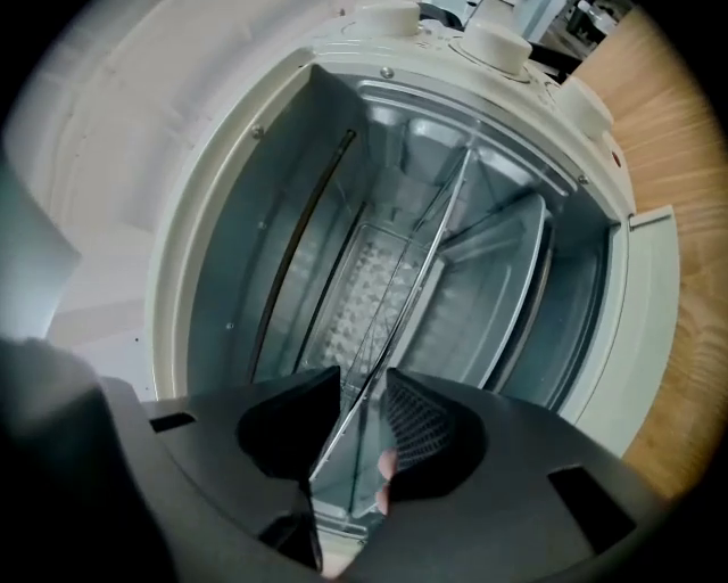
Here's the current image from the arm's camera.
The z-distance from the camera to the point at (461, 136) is 71mm.
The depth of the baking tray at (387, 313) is 282mm.
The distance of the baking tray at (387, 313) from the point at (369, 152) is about 228mm.
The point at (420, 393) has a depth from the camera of 73mm.
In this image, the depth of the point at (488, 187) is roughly 98mm.
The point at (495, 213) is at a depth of 121mm.
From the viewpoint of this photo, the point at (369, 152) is 117mm away.
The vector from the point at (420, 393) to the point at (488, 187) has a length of 140mm.
